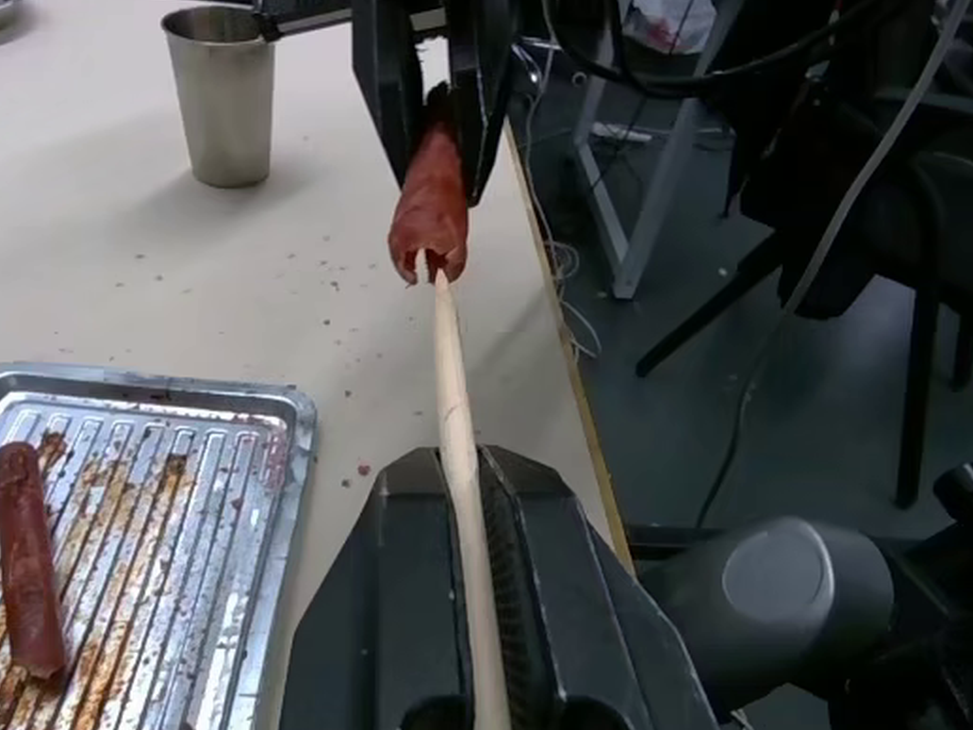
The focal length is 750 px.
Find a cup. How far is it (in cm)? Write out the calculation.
Position in the image: (219, 95)
Opposite edges: (212, 7), (249, 186)
Apparent size = √((249 − 212)² + (186 − 7)²) = 183 px
Real size ≈ 10.5 cm
Depth = focal length × real size / apparent size = 750 × 10.5 / 183 = 43.0 cm
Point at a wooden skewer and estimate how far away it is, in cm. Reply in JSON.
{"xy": [451, 414], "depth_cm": 10.6}
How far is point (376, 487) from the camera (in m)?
0.080
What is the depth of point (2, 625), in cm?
22.9
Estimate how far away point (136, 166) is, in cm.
43.6
